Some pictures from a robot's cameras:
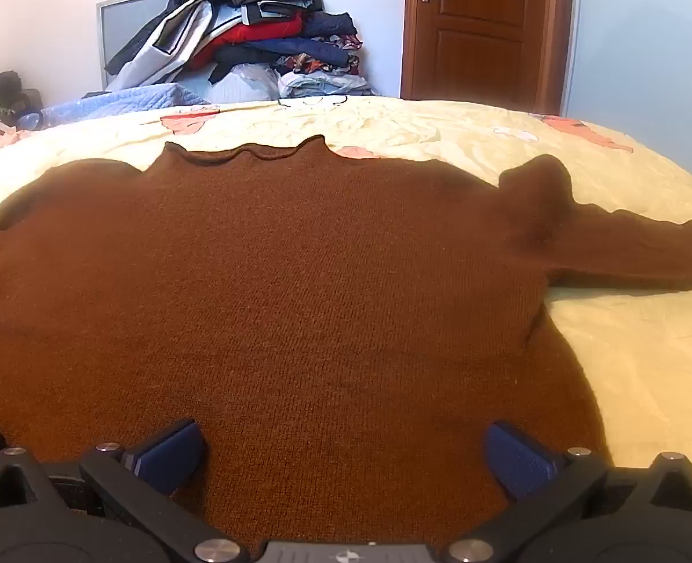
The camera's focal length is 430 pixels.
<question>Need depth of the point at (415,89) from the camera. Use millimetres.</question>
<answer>2250</answer>
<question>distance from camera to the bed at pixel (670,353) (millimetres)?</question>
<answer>172</answer>
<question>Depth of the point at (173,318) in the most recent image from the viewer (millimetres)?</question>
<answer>189</answer>
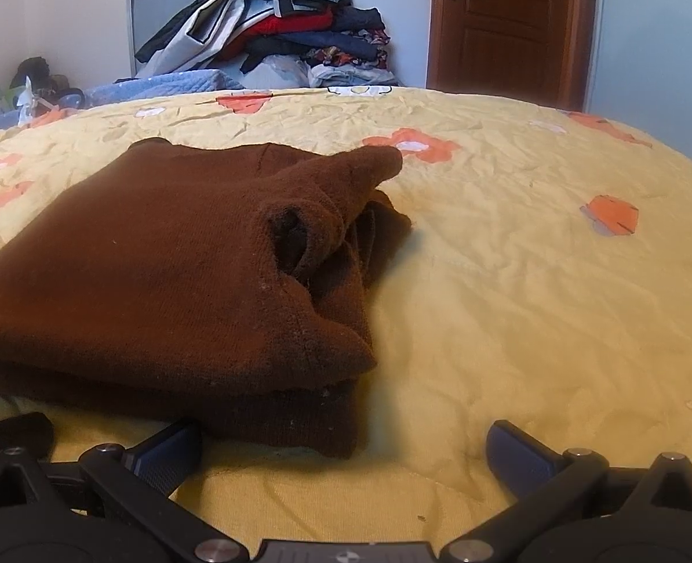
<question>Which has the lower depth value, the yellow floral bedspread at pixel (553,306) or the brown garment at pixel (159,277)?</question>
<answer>brown garment</answer>
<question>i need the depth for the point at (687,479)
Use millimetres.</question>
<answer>62</answer>
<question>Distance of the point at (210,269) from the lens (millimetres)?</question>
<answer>165</answer>
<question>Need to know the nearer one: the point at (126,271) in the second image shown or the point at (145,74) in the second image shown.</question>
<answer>point at (126,271) in the second image shown</answer>
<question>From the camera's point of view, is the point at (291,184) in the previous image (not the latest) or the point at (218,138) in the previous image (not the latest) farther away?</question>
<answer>point at (218,138) in the previous image (not the latest)</answer>
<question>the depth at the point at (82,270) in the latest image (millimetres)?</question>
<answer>165</answer>
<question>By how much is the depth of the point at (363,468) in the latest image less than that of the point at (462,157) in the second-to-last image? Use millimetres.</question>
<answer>269</answer>
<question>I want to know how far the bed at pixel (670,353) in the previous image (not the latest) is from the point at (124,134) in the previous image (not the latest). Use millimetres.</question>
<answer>624</answer>
